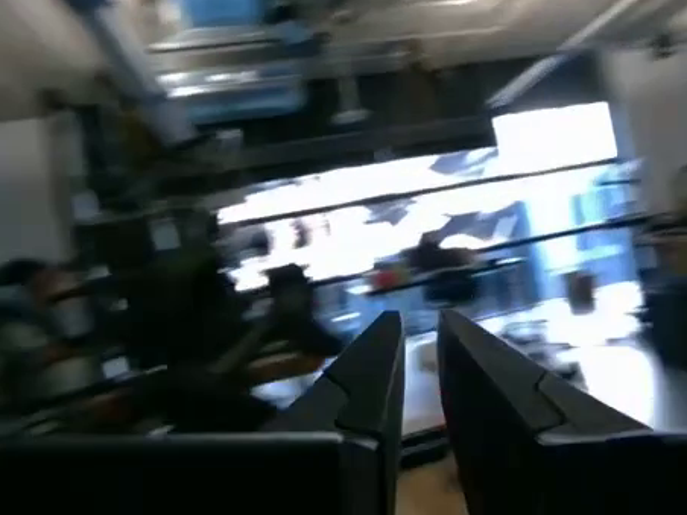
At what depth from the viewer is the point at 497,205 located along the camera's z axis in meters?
4.40

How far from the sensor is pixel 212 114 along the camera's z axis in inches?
160.85

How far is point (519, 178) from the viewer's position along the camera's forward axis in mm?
4385

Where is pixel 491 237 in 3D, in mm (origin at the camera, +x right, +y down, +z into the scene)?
(1356, -181, 4408)

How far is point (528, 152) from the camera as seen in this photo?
4381 millimetres

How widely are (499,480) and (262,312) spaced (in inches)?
13.40

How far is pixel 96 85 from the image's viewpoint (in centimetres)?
354.7

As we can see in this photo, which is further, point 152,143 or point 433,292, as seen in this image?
point 433,292

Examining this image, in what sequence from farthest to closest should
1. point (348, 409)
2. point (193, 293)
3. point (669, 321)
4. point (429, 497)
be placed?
point (669, 321) → point (429, 497) → point (193, 293) → point (348, 409)

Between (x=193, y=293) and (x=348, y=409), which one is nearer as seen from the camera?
(x=348, y=409)

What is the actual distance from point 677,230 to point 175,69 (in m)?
3.76

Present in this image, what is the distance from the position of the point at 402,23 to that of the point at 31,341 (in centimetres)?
299.6

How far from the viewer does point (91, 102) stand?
3.54 metres

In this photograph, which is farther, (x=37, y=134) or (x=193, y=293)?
(x=37, y=134)

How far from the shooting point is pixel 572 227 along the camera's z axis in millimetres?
4365

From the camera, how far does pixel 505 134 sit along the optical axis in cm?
437.8

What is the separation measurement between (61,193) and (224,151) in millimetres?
1267

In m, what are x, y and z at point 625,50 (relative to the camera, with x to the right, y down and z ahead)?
(2.390, -1.752, 3.946)

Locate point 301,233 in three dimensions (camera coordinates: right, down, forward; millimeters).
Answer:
(-354, -216, 4384)

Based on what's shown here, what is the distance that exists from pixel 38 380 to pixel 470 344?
6.735ft

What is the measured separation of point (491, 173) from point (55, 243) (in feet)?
11.45

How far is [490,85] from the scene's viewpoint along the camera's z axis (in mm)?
4339

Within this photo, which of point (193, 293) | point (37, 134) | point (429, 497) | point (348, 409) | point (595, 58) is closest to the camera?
point (348, 409)
